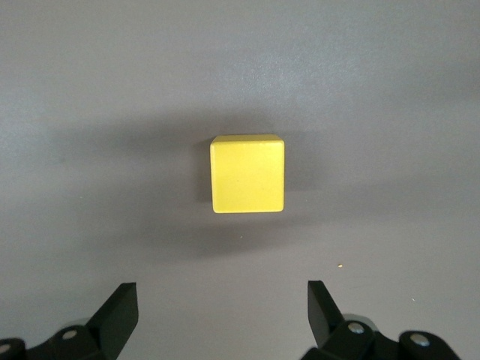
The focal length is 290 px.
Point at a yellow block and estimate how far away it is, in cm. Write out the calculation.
Position in the image: (247, 163)
Edges: (211, 174), (283, 173)
Apparent size = √((283 - 211)² + (174 - 173)²) = 72 px
Physical size ≈ 4.9 cm
Distance from the camera = focal length × physical size / apparent size = 290 × 4.9 / 72 = 19.7 cm
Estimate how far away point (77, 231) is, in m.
0.256
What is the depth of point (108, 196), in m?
0.248
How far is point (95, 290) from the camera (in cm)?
27.1
